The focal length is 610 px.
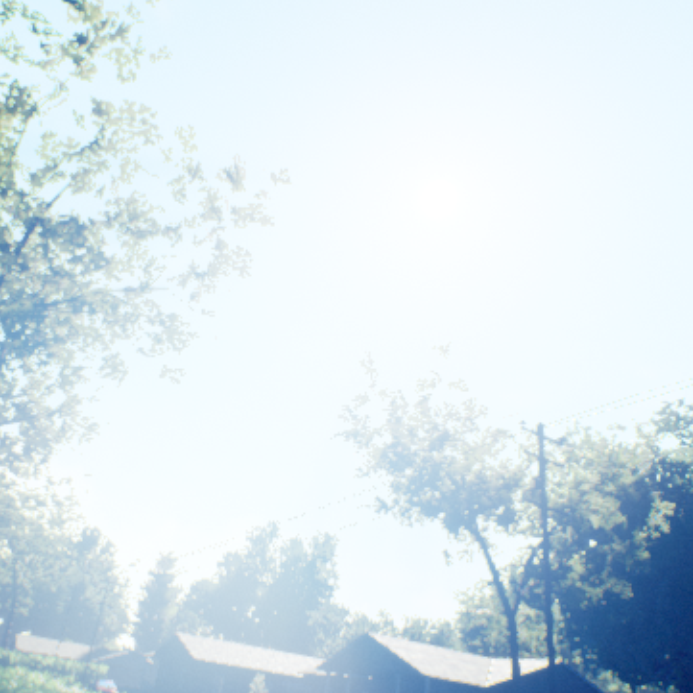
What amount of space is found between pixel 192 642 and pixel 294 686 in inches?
418

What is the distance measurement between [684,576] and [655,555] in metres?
4.73

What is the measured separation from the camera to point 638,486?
53.5 metres

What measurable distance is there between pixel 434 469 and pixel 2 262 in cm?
2362

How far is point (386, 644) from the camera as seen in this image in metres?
35.7

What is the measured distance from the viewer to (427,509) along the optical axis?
3198 centimetres

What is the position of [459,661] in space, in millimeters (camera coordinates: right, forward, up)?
(6858, 37656, -19857)

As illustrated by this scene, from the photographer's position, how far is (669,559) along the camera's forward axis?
5142cm

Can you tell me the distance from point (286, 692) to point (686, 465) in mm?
39104

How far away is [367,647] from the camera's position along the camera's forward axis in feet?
123

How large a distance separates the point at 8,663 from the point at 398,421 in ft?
223

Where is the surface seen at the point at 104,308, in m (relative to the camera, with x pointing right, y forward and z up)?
(-8.12, 19.80, 1.17)

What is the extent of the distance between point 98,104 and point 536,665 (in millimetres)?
37916

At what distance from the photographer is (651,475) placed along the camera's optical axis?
5364cm

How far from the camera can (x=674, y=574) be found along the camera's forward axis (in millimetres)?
50135

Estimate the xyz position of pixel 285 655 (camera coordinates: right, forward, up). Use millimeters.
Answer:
(-6677, 61183, -32557)

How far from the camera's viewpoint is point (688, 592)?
5093 centimetres

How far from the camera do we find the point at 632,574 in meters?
51.7
